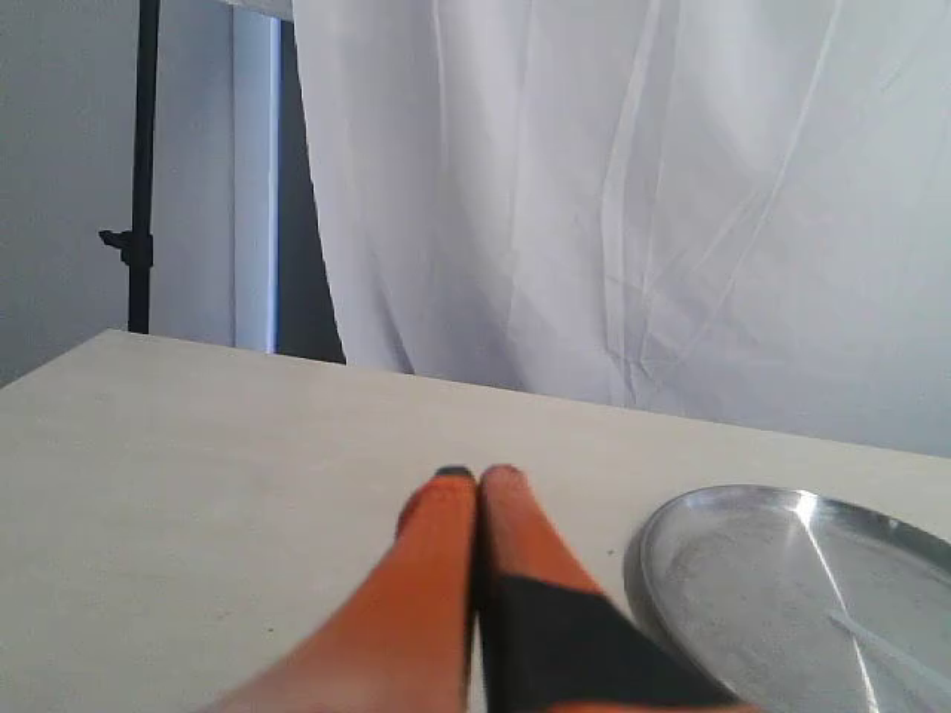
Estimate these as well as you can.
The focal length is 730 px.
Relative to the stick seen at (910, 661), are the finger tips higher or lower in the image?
higher

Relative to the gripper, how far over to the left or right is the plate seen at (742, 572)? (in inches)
right by 6 inches

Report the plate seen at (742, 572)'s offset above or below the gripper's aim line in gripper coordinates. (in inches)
down by 9 inches

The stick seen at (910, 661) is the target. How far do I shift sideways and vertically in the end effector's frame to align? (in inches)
right by 9 inches and down by 9 inches

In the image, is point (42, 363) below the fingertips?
no

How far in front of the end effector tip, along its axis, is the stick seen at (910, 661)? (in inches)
~8 inches

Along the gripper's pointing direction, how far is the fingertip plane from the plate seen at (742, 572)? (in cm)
~26 centimetres

